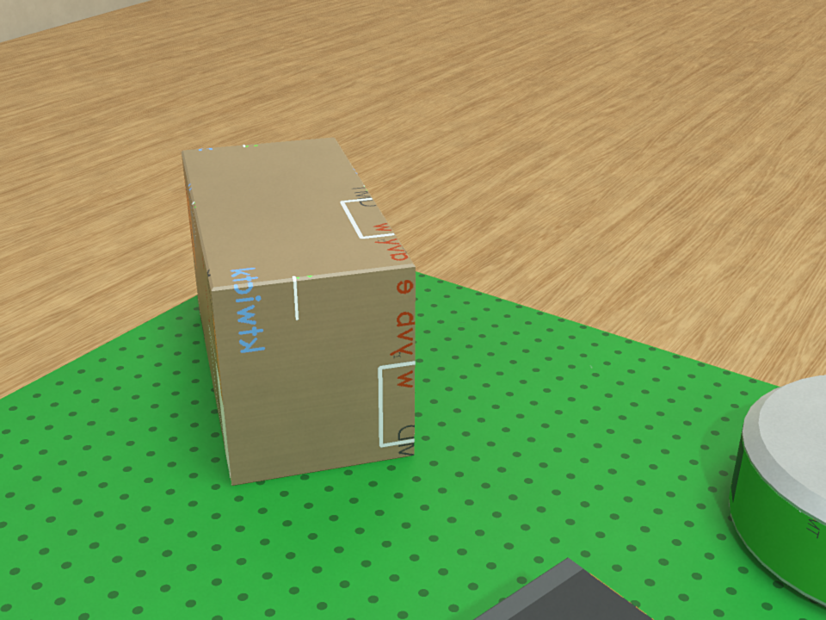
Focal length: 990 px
<question>From the camera, how far is the spot at (397, 399)? [m]</question>
<answer>0.330 m.</answer>
<question>I need the depth offset of the spot at (422, 334) relative to the spot at (367, 344), please. [m]</question>
<answer>0.100 m.</answer>
<question>Can you tell if the spot at (730, 453) is more than 0.6 m away from the camera?</question>
<answer>No.</answer>
<question>I'm checking: the box at (300, 309) further than 0.7 m from the camera?</question>
<answer>No.</answer>
<question>Tell me the distance from the viewpoint to the spot at (183, 129). [m]</question>
<answer>2.581 m.</answer>
<question>what is distance of the spot at (267, 590) to the camera
[m]</question>
<answer>0.288 m.</answer>
